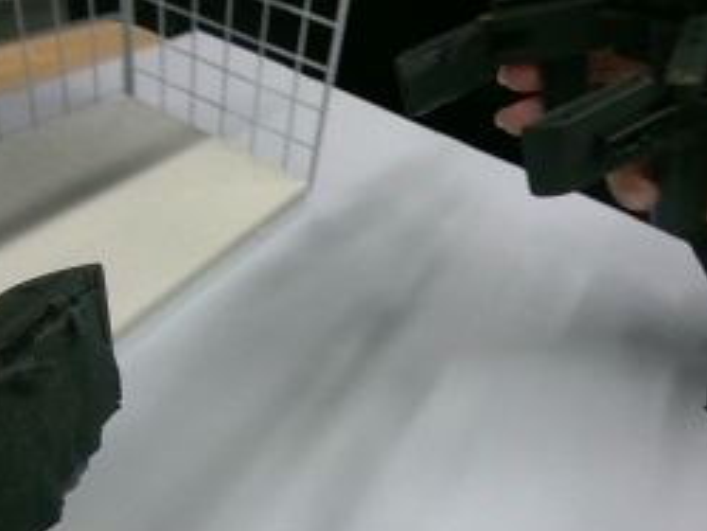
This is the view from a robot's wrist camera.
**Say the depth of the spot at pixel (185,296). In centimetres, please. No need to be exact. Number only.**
31

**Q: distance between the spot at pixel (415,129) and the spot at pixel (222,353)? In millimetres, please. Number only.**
303

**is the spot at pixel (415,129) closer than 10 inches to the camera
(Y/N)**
N.

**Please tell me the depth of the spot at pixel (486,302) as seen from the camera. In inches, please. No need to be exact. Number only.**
14

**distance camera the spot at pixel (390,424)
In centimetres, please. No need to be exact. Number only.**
28

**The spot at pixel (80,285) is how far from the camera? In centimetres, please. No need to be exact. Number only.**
8

